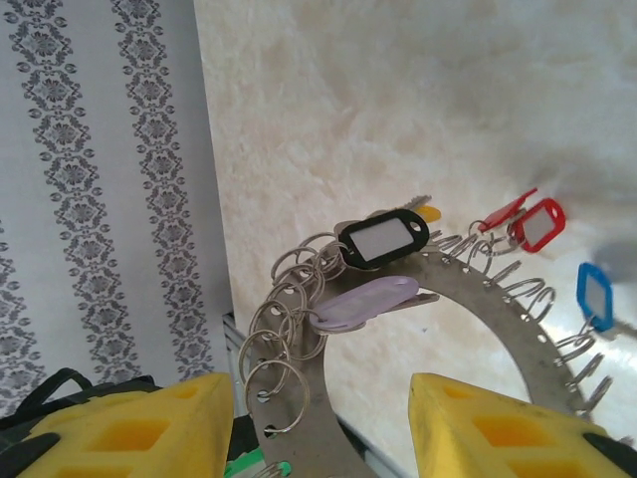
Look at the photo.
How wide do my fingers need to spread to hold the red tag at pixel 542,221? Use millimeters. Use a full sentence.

The red tag at pixel 542,221 is roughly 22mm across.

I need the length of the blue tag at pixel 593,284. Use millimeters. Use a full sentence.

The longest measurement of the blue tag at pixel 593,284 is around 38mm.

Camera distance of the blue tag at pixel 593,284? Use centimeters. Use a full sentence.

The z-distance from the camera to the blue tag at pixel 593,284 is 22cm.

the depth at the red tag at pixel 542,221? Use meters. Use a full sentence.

The camera is separated from the red tag at pixel 542,221 by 0.24m.

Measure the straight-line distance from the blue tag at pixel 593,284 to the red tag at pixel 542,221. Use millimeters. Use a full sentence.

Between the blue tag at pixel 593,284 and the red tag at pixel 542,221, the distance is 45mm.

